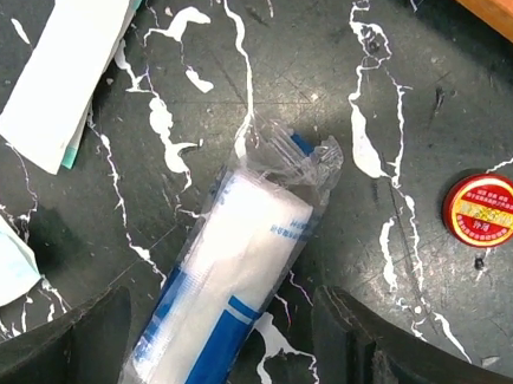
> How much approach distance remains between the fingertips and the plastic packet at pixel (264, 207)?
~19 mm
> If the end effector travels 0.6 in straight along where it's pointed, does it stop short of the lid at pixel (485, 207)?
Yep
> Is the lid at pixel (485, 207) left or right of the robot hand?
Right
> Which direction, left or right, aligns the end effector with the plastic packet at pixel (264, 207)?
Right
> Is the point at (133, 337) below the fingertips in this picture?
Yep
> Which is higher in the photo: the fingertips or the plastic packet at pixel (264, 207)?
The plastic packet at pixel (264, 207)
